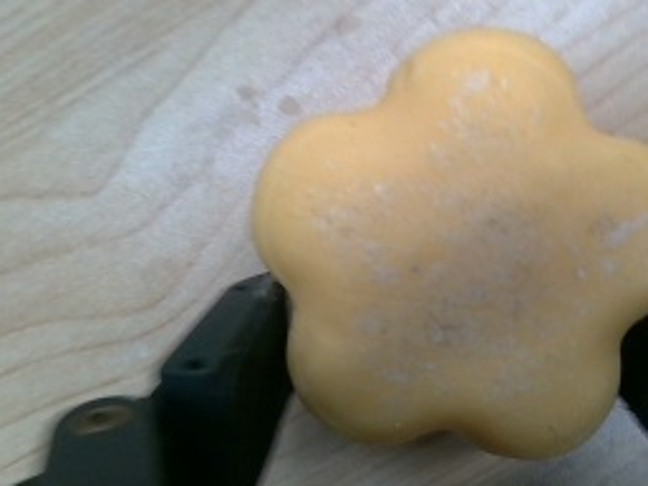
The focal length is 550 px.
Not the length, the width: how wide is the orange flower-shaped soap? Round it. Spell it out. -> Six centimetres.
